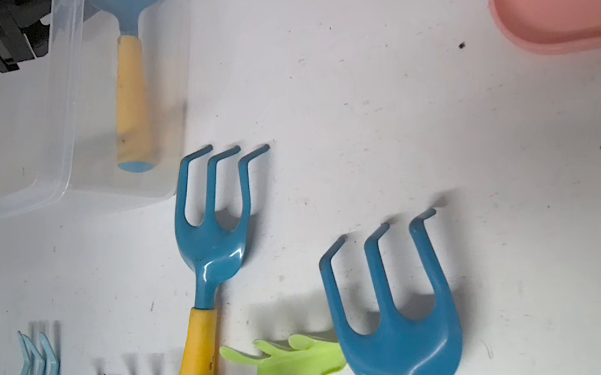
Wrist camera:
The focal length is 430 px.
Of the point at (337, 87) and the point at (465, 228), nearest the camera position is the point at (465, 228).
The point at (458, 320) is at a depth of 0.19 metres.
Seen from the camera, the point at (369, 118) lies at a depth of 0.26 metres.
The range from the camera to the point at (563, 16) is 0.20 metres.
